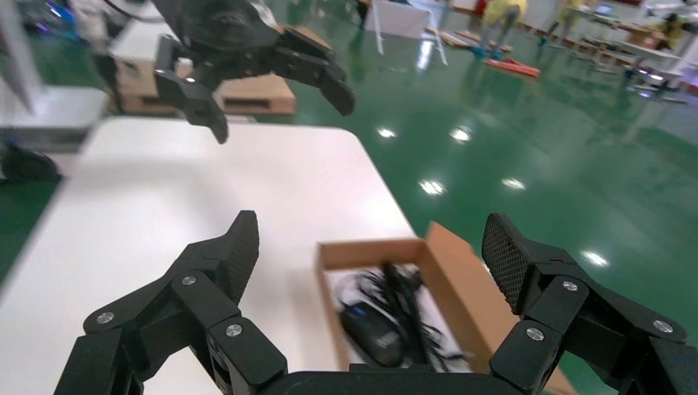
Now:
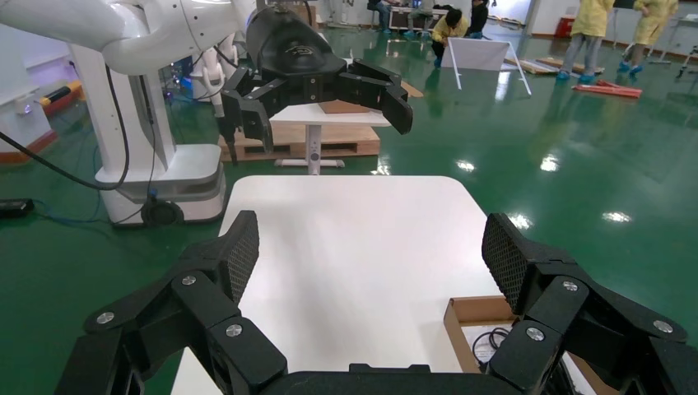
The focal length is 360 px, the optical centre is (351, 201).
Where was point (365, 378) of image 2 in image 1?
on the gripper
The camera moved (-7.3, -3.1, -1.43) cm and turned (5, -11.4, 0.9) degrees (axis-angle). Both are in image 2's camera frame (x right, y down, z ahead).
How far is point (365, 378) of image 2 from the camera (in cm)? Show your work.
In image 1: it moves with the camera, so can't triangulate
Depth ≈ 6.7 cm
